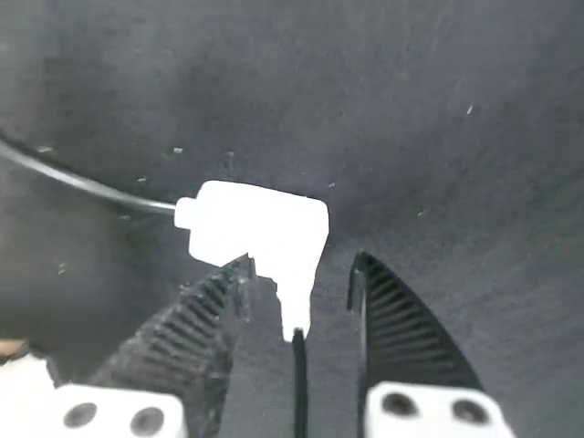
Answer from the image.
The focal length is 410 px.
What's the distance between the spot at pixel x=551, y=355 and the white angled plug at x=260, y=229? 16.0 centimetres
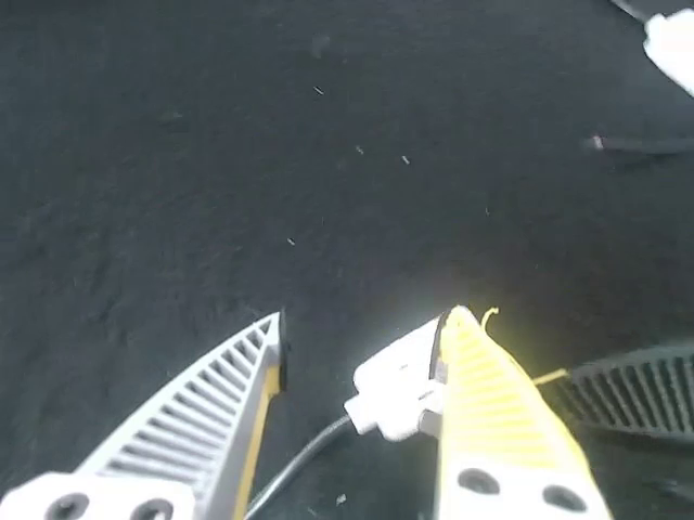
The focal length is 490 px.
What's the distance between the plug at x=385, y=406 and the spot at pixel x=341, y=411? 2.1 centimetres
